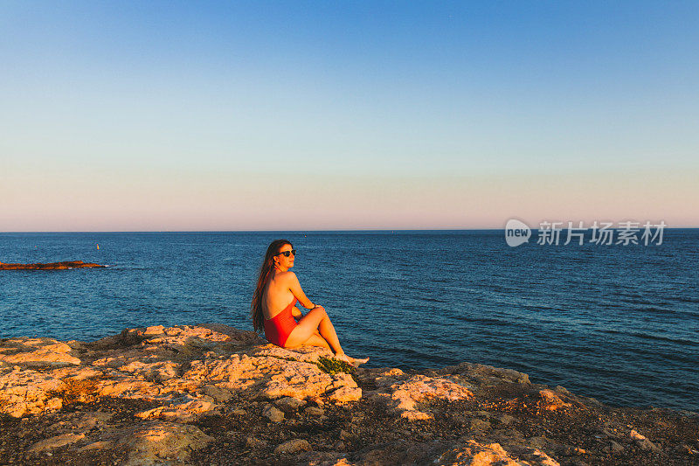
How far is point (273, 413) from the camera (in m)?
5.969
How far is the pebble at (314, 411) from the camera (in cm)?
621.9
